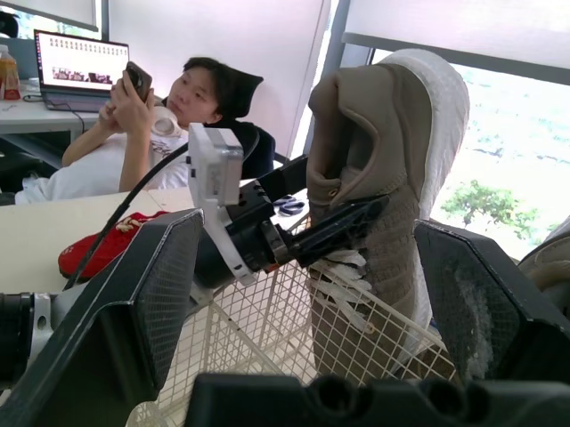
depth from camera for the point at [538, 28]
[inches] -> It's roughly 30.8 in from the lens.
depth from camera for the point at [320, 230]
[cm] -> About 21.8 cm.
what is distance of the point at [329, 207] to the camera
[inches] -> 9.2 in from the camera.
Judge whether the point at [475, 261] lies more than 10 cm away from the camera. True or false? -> false
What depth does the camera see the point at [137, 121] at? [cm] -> Its depth is about 84.6 cm.
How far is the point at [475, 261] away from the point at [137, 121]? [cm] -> 90.2 cm or so.
